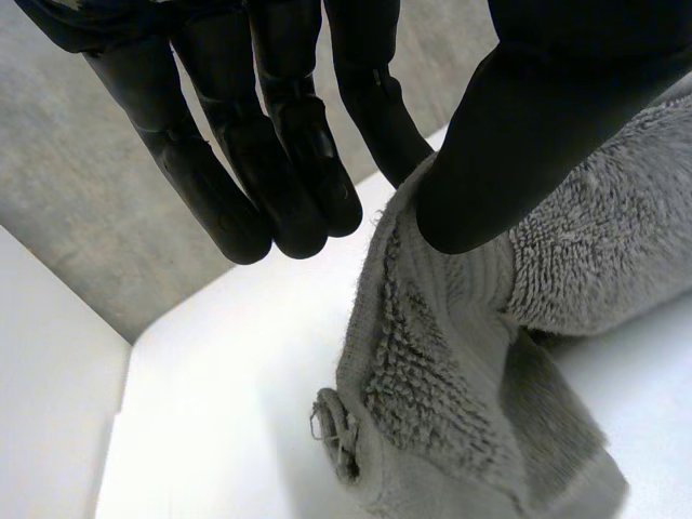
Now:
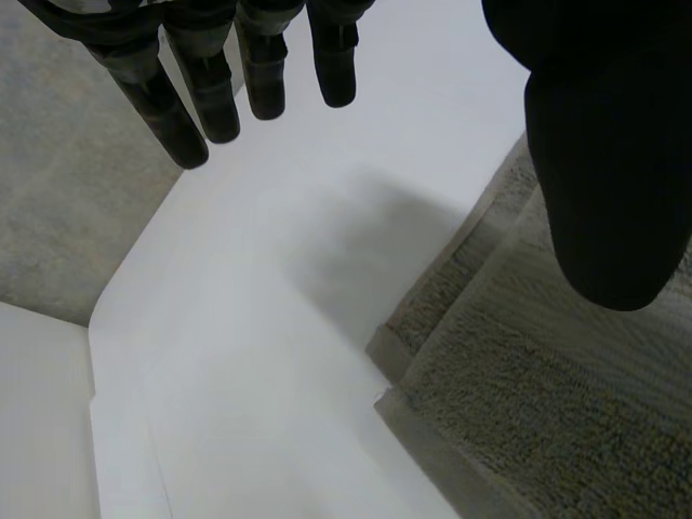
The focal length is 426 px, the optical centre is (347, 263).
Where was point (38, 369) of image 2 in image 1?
[85, 367]
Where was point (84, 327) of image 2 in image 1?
[130, 343]
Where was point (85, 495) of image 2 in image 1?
[85, 502]
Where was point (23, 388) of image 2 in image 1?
[70, 379]
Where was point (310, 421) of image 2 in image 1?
[340, 501]
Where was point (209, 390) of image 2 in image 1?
[243, 442]
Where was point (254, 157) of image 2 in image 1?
[341, 254]
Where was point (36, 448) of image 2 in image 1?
[63, 438]
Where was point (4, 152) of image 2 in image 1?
[144, 182]
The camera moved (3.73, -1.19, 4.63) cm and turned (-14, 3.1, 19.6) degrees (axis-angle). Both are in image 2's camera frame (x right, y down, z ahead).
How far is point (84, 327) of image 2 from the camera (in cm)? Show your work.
Match in image 1: (130, 343)
Lens distortion: small
With the camera's turn undone = (130, 343) rotated by (14, -3.1, -19.6) degrees = (131, 312)
Parallax in x = 131 - 84 = 47 px
Pixels from centre = 131 - 347 = -216 px
Depth = (focal length × move right - pixels from centre × move ahead) / parallax = (426 × 3.73 - (-216) × 4.63) / 47 = (1588.98 - (-1000.08)) / 47 = 2589.06 / 47 = 55.1 cm
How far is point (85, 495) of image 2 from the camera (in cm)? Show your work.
Match in image 1: (85, 502)
Lens distortion: small
With the camera's turn undone = (85, 502) rotated by (14, -3.1, -19.6) degrees = (157, 454)
Parallax in x = 157 - 85 = 72 px
Pixels from centre = 157 - 347 = -190 px
Depth = (focal length × move right - pixels from centre × move ahead) / parallax = (426 × 3.73 - (-190) × 4.63) / 72 = (1588.98 - (-879.7)) / 72 = 2468.68 / 72 = 34.3 cm
